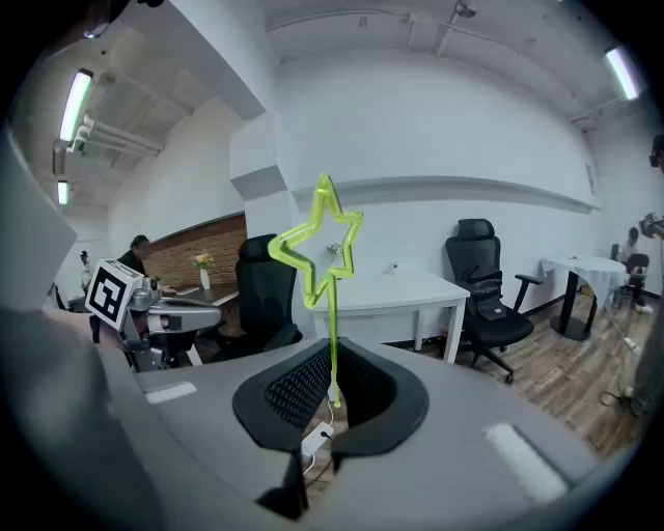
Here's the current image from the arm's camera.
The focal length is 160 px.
**Question:** Can you tell how far the star is from the camera?
**Answer:** 50.0 inches

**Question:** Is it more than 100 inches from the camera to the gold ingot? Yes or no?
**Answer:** not in the image

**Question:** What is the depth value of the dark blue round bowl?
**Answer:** not in this picture

